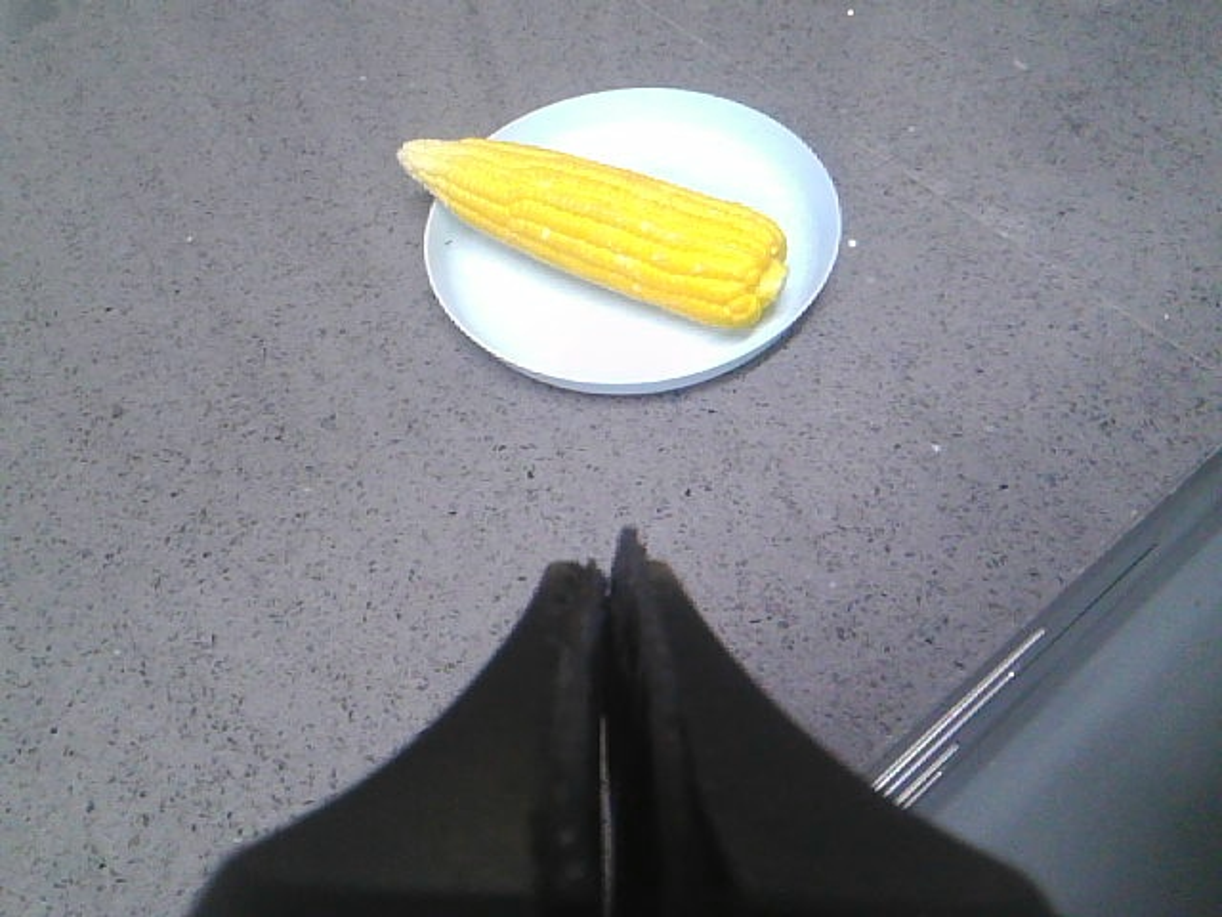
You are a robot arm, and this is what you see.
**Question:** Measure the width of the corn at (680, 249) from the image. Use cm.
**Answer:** Roughly 4.6 cm

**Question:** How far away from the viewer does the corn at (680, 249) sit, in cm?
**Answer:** Roughly 36.9 cm

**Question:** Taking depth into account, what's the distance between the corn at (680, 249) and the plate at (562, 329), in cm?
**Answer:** Roughly 6.4 cm

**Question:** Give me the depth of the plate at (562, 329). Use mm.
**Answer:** Roughly 400 mm

